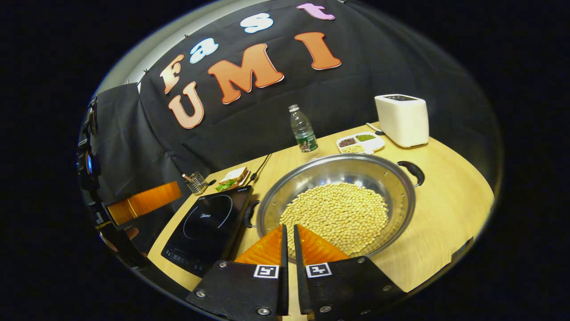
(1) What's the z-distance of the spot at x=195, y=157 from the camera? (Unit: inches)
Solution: 34.4 in
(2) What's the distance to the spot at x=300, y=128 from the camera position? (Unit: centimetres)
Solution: 41.8 cm
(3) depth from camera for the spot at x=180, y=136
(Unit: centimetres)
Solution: 77.2 cm
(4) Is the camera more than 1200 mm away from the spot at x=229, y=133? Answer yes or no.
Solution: no
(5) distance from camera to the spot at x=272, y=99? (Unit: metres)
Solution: 0.656 m
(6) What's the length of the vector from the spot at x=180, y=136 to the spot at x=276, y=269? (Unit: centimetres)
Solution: 105.3 cm
